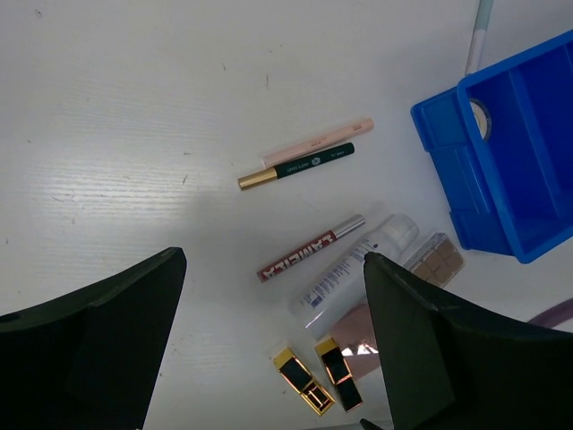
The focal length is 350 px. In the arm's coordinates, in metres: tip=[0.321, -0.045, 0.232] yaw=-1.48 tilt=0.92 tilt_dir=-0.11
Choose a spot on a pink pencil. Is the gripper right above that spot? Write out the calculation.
Pink pencil: at (313, 145)
Spot straight below the gripper: (225, 236)
Offset right in the picture ≈ 0.089 m
Offset up in the picture ≈ 0.096 m
Picture right, in the arm's axes = (cos(yaw), sin(yaw)) = (cos(-1.48), sin(-1.48)) = (0.091, -0.996)
Picture up, in the arm's axes = (-sin(yaw), cos(yaw)) = (0.996, 0.091)
Move = offset right × picture right + offset up × picture up = 0.089 × (0.091, -0.996) + 0.096 × (0.996, 0.091) = (0.104, -0.080) m
New position = tip + move = (0.321, -0.045) + (0.104, -0.080) = (0.425, -0.125) m
Length of the move = √(0.104² + (-0.080)²) = 0.131 m
Lined up (within 0.02 m)? 0.131 ≥ 0.02, so no
